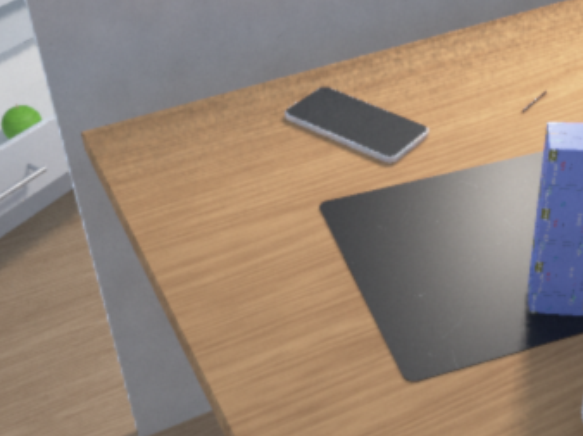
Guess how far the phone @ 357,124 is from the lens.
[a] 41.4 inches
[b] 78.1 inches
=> [a]
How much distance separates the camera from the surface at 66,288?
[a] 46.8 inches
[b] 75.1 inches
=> [b]
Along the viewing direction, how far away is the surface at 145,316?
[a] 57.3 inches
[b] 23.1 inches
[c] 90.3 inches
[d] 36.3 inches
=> [a]
